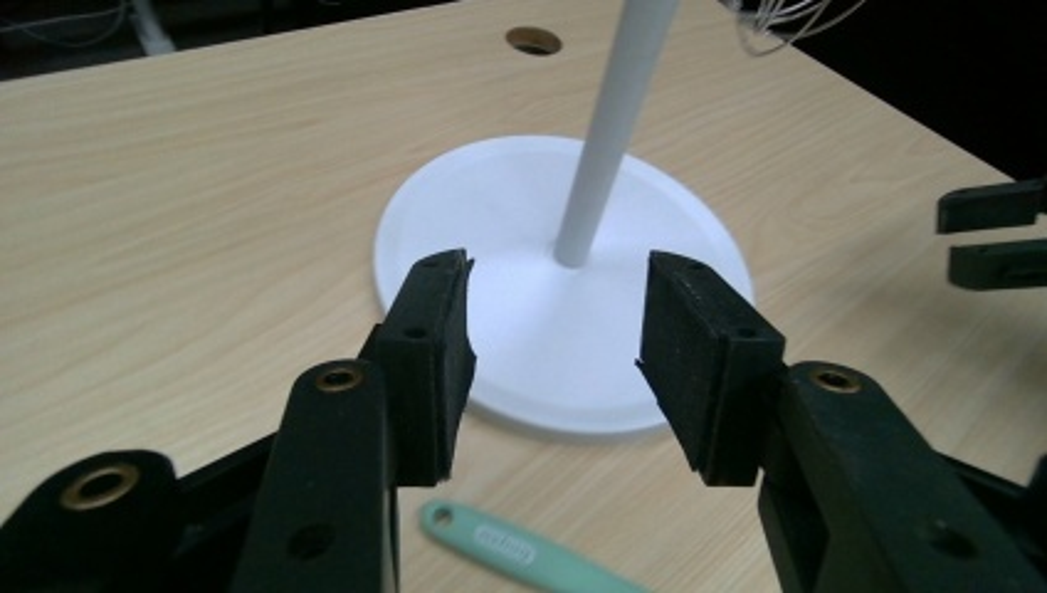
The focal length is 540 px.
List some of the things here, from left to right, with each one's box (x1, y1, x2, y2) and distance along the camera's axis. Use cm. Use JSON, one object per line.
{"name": "white round base stand", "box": [375, 136, 753, 440], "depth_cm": 26.0}
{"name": "green plastic handle utensil", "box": [420, 499, 644, 593], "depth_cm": 20.3}

